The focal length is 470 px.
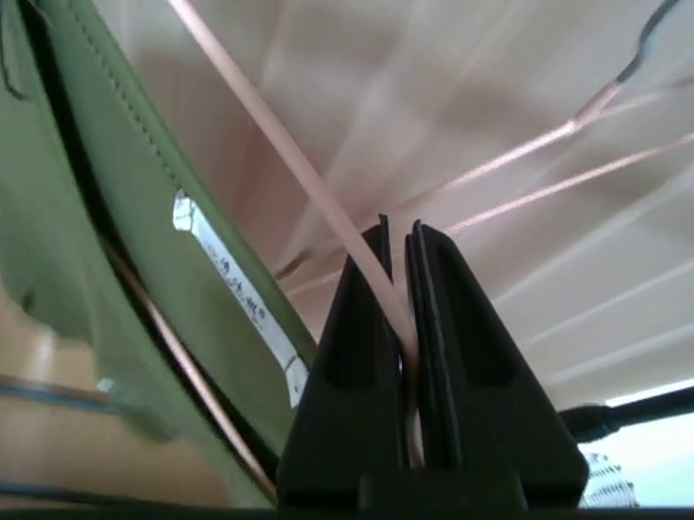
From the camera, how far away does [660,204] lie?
1.821ft

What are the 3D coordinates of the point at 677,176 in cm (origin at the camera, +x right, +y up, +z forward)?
(37.9, 9.5, 51.4)

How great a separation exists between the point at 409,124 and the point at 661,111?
0.251 meters

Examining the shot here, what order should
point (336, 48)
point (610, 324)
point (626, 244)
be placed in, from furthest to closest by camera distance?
point (610, 324), point (626, 244), point (336, 48)

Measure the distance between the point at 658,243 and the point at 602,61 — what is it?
33.2 cm

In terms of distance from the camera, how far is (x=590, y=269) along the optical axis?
0.696 m

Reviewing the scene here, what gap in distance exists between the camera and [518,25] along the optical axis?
397 mm

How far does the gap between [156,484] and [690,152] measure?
1.017 meters

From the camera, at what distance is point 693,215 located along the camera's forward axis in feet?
1.862

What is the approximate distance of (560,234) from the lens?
635mm

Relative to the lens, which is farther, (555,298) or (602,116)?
(555,298)

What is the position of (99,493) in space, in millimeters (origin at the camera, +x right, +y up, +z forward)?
(-458, -433, 874)

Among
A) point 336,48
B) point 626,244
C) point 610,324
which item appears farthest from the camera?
point 610,324

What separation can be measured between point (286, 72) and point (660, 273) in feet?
2.028

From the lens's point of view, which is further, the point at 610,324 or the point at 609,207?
the point at 610,324

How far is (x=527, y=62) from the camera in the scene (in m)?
0.426

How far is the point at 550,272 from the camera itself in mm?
720

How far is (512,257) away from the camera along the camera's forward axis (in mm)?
703

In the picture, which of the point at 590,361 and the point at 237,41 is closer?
the point at 237,41

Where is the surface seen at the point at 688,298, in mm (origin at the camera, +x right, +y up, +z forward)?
(566, -64, 741)

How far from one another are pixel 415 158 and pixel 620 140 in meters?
0.221

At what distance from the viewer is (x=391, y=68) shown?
1.482 ft

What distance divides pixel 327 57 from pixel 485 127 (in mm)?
182
